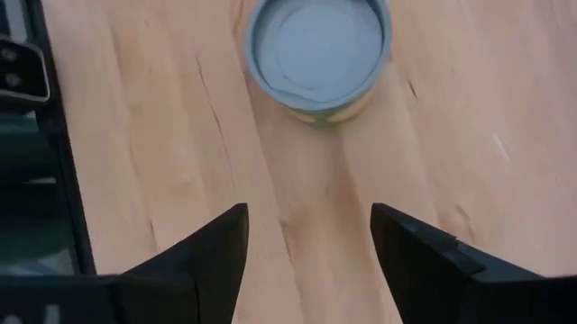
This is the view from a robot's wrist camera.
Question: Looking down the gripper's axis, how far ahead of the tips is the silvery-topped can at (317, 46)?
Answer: 4.2 cm from the fingertips.

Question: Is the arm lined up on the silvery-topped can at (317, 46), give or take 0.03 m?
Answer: no

